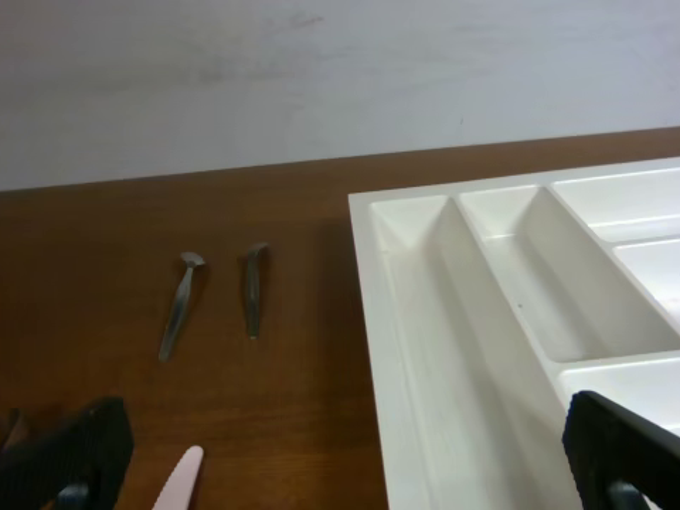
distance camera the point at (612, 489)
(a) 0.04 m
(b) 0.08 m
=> b
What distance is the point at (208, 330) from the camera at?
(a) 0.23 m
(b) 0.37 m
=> b
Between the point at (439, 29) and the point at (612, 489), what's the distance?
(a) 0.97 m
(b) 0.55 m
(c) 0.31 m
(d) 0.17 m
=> b
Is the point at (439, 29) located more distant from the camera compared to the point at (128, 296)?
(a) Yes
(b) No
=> a
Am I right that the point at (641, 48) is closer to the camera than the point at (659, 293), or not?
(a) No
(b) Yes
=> a
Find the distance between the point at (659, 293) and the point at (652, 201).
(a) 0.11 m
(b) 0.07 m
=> a
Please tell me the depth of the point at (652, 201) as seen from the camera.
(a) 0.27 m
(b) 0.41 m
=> b
